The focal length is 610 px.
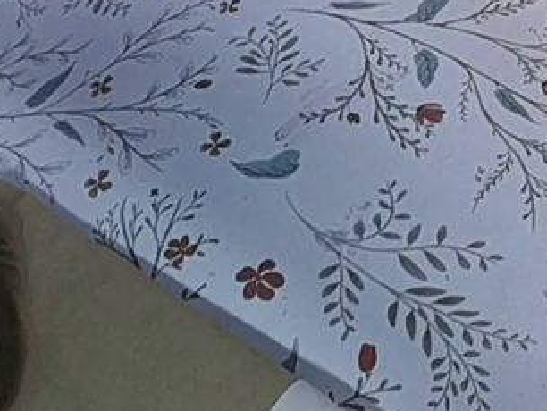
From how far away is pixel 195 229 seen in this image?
23.2 centimetres

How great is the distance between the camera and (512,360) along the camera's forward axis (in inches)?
6.87

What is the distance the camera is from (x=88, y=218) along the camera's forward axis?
0.822ft

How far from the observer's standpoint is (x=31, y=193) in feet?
0.88

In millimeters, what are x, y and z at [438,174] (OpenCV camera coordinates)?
(60, -12, 218)

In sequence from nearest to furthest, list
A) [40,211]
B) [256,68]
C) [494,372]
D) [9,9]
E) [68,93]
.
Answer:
[494,372] → [40,211] → [256,68] → [68,93] → [9,9]

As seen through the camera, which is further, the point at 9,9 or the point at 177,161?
the point at 9,9

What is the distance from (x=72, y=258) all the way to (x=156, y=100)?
86 millimetres

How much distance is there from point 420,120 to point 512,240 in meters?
0.06

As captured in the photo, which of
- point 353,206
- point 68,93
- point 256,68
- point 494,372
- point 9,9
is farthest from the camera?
point 9,9

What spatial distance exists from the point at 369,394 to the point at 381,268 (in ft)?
0.14

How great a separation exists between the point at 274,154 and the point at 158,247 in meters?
0.06

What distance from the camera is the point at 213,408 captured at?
18.0 cm

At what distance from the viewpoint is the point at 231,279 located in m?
0.22

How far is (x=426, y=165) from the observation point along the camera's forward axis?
222 mm

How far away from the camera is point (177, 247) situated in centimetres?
23.0

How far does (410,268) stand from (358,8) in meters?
0.14

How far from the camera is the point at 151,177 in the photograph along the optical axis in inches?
9.95

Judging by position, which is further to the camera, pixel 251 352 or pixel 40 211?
pixel 40 211

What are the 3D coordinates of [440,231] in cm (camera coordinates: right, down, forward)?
(5.8, 0.9, 20.5)

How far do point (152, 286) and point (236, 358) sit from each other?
44 millimetres

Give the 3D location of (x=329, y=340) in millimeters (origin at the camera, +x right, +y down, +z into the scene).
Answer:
(18, 44, 194)

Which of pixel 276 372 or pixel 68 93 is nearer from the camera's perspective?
pixel 276 372
